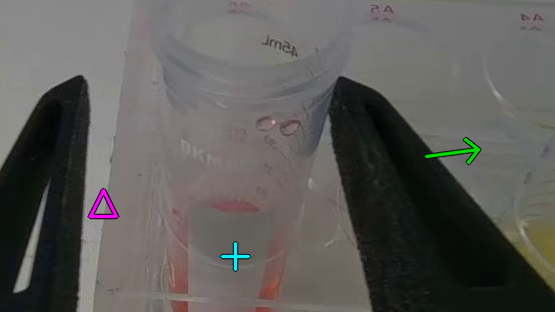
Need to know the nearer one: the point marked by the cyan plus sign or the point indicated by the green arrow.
the point marked by the cyan plus sign

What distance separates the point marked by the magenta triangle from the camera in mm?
207 millimeters

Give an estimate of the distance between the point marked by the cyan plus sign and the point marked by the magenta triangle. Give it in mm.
85 millimeters

